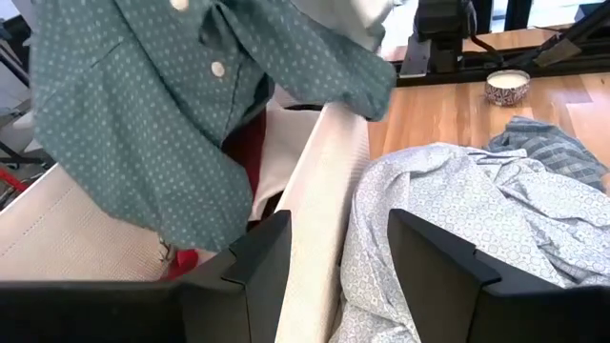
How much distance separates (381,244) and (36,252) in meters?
0.35

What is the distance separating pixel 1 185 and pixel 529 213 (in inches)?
132.28

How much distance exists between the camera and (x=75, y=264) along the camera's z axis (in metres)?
0.34

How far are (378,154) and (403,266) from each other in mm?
460

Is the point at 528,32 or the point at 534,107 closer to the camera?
the point at 534,107

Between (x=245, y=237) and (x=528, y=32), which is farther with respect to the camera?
(x=528, y=32)

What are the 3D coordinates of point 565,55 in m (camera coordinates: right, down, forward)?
(0.441, -0.204, 0.522)

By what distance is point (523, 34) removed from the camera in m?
0.65

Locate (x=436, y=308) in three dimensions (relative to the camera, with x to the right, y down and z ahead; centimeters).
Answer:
(3.1, 3.2, 7.4)

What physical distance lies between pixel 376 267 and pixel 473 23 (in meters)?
0.50

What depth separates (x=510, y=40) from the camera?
653mm

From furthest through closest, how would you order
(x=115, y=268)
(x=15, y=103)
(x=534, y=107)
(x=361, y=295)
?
1. (x=15, y=103)
2. (x=534, y=107)
3. (x=115, y=268)
4. (x=361, y=295)

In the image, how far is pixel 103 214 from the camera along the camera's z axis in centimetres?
37.5

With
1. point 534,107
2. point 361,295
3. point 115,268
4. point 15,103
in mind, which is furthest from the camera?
point 15,103

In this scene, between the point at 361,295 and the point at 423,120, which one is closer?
the point at 361,295

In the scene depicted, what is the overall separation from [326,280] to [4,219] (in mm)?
316

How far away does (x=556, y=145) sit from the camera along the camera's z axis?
366mm

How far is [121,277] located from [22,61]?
3889mm

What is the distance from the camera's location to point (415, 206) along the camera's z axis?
0.32m

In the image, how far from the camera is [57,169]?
336 mm

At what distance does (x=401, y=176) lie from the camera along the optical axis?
1.126ft

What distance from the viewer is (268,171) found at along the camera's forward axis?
357 mm

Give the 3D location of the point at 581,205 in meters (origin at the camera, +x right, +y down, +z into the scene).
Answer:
(0.260, 0.029, 0.289)
